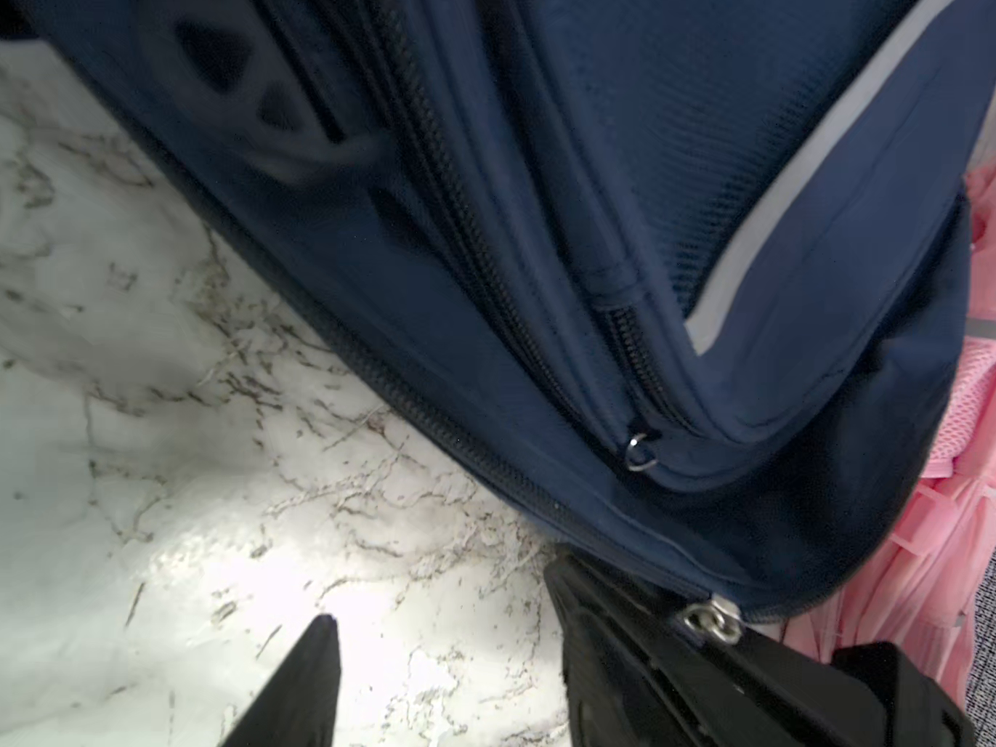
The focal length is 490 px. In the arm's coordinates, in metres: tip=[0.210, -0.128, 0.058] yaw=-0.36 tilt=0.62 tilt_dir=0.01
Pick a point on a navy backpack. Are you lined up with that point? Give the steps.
Navy backpack: pixel (582, 160)
Spot straight below the gripper: (344, 517)
Offset right in the image ≈ 0.026 m
Offset up in the image ≈ 0.081 m
Image right, in the arm's axes = (cos(yaw), sin(yaw)) = (cos(-0.36), sin(-0.36)) = (0.936, -0.352)
Image up, in the arm's axes = (-sin(yaw), cos(yaw)) = (0.352, 0.936)
Move = offset right × image right + offset up × image up = 0.026 × (0.936, -0.352) + 0.081 × (0.352, 0.936) = (0.053, 0.067) m
Target = tip + move = (0.210, -0.128) + (0.053, 0.067) = (0.263, -0.061) m
Length of the move = √(0.053² + 0.067²) = 0.085 m
Lined up (within 0.02 m)? 0.085 ≥ 0.02, so no
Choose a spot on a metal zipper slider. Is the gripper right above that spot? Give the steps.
Metal zipper slider: pixel (713, 618)
Spot straight below the gripper: (344, 517)
Offset right in the image ≈ 0.067 m
Offset up in the image ≈ -0.015 m
Image right, in the arm's axes = (cos(yaw), sin(yaw)) = (cos(-0.36), sin(-0.36)) = (0.936, -0.352)
Image up, in the arm's axes = (-sin(yaw), cos(yaw)) = (0.352, 0.936)
Move = offset right × image right + offset up × image up = 0.067 × (0.936, -0.352) + (-0.015) × (0.352, 0.936) = (0.057, -0.038) m
Target = tip + move = (0.210, -0.128) + (0.057, -0.038) = (0.267, -0.166) m
Length of the move = √(0.057² + (-0.038)²) = 0.069 m
Lined up (within 0.02 m)? 0.069 ≥ 0.02, so no
